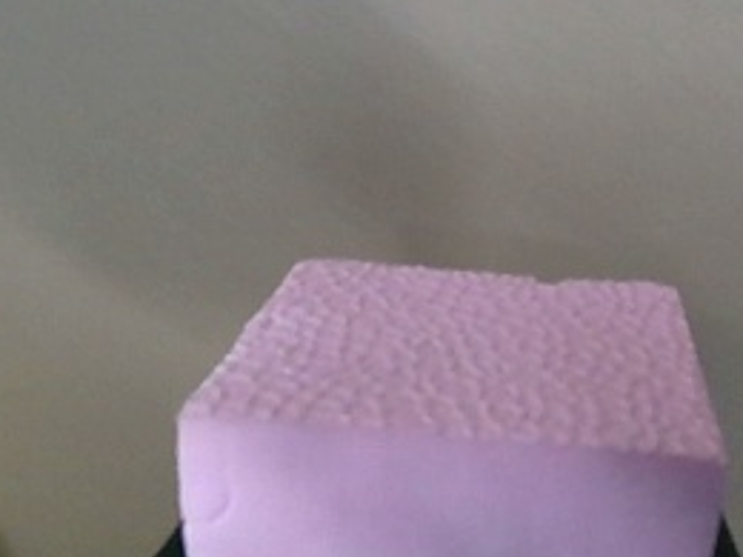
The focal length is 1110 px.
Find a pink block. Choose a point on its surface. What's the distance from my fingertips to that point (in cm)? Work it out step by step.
Where the fingertips would meet: at (462, 556), depth ≈ 16.4 cm
Pink block: at (455, 475), depth ≈ 12.3 cm
Ahead = object depth - fingertip depth = 12.3 - 16.4 = -4.1 cm
Right of the fingertips ≈ 0.2 cm
Down from the fingertips ≈ -2.5 cm
Distance = √(ahead² + right² + down²) = √((-4.1)² + 0.2² + (-2.5)²) = 4.8 cm
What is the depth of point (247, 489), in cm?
12.4
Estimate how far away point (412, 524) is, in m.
0.12
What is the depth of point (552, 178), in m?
0.25
